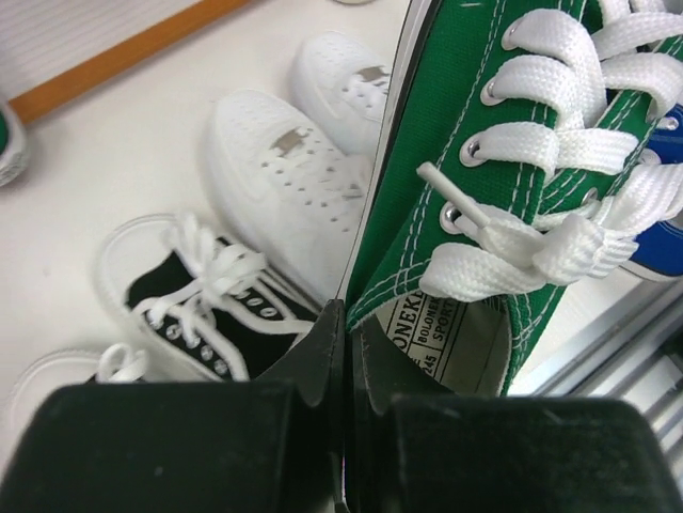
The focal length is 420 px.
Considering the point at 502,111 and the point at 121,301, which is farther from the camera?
the point at 121,301

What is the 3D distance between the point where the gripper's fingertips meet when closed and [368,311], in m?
0.036

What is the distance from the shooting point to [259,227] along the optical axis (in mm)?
306

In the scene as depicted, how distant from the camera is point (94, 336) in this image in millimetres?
306

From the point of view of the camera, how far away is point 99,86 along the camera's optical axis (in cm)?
37.1

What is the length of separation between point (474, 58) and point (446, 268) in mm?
69

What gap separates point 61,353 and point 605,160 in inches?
12.21

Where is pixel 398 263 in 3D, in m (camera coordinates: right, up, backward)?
(0.014, -0.002, -0.112)

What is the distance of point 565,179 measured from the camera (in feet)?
0.355

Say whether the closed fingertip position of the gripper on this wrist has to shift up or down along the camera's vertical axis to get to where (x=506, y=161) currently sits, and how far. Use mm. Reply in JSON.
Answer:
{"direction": "up", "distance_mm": 44}

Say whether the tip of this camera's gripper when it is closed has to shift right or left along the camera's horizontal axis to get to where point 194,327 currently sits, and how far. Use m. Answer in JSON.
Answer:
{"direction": "left", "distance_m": 0.091}

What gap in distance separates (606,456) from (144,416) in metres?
0.035

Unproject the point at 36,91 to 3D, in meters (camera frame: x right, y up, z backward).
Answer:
(-0.255, 0.136, -0.339)

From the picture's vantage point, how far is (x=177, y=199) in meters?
0.348

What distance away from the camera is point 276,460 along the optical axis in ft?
0.106

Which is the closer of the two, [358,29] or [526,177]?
[526,177]

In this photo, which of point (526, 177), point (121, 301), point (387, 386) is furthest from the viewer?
point (121, 301)

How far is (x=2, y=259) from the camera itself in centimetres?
31.4

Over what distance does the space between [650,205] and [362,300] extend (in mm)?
78

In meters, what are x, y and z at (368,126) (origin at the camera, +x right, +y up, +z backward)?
(0.016, 0.098, -0.312)

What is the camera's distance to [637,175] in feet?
0.346

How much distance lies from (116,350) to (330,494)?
23.0 centimetres

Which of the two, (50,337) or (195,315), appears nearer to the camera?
(195,315)

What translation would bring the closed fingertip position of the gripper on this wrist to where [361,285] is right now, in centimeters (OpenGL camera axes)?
(0.3, 1.1, 2.5)

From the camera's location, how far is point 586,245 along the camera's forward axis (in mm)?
92

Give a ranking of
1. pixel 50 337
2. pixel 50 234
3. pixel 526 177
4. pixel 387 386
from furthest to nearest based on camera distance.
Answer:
pixel 50 234, pixel 50 337, pixel 526 177, pixel 387 386

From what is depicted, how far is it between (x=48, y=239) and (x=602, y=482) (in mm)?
388
